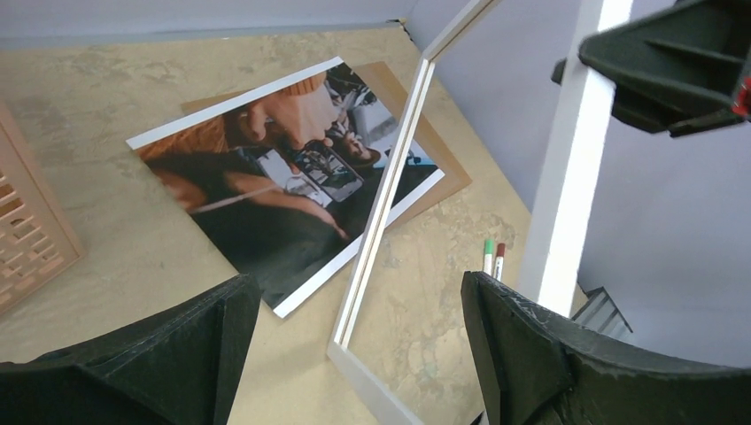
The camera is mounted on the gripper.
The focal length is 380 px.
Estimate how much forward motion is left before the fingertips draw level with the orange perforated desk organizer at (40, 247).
0.125 meters
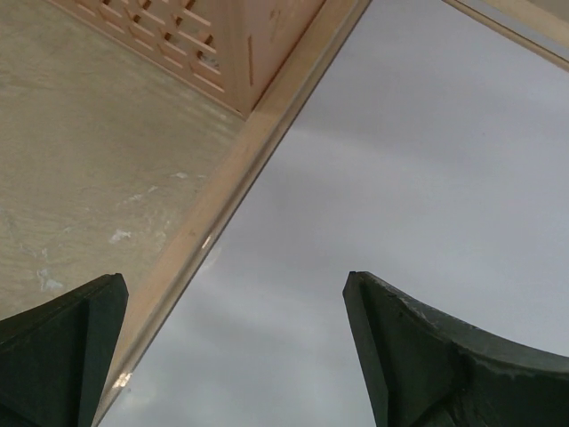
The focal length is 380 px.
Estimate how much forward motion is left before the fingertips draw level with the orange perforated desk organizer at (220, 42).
0.085 meters
